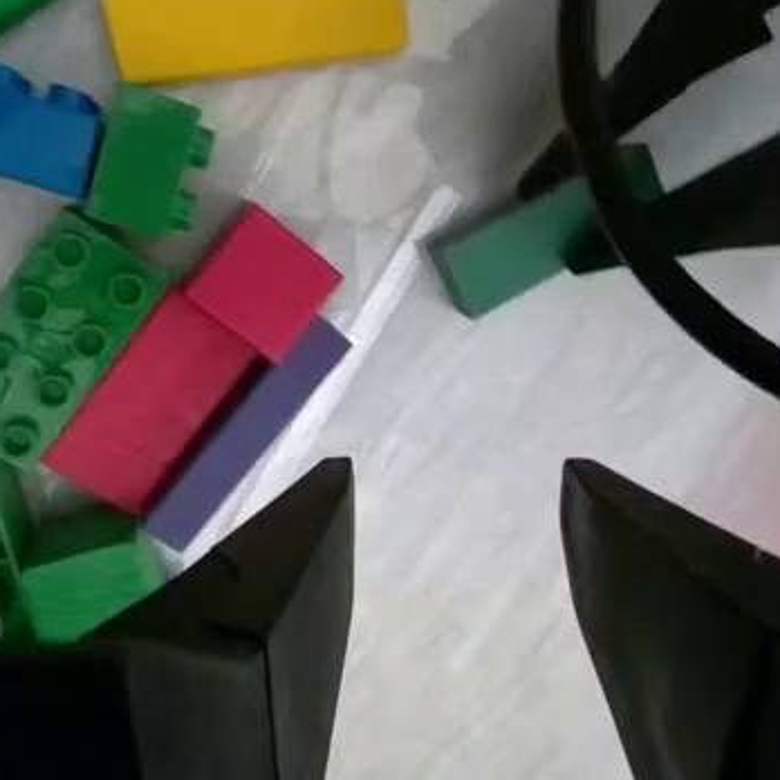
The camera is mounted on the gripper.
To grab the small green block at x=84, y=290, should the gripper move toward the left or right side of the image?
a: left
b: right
a: left
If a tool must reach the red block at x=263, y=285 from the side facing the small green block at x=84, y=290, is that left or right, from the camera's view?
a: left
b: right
a: left
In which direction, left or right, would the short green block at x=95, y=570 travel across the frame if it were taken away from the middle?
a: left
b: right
a: left
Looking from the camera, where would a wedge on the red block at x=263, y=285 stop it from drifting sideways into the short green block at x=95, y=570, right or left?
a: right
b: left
b: left
